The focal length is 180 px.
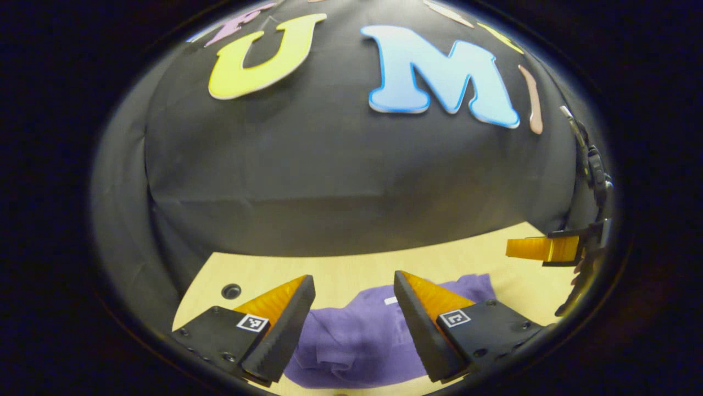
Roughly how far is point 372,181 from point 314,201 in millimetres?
119

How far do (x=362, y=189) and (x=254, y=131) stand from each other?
237mm

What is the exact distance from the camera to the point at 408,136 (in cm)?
28.1

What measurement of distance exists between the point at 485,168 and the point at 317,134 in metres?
0.38

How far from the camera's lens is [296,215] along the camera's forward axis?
0.35 metres

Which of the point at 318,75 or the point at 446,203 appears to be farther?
the point at 446,203

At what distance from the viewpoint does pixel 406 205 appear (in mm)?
358

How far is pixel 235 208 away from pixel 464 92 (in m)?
0.56

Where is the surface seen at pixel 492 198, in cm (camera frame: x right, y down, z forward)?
(38.8, -1.3, 36.6)

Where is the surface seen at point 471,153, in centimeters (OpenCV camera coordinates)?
(26.0, -12.2, 29.9)

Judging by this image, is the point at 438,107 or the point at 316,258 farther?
the point at 316,258

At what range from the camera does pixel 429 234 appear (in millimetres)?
409

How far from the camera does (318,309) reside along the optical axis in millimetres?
277

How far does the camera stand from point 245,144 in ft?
0.88

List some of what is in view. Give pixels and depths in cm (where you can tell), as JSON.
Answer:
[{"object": "pale wooden table", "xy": [351, 272], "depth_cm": 37.7}, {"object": "purple ribbed garment", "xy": [357, 341]}]

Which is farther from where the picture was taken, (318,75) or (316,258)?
(316,258)

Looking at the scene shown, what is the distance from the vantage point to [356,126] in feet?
0.87

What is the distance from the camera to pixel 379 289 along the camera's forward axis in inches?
12.50
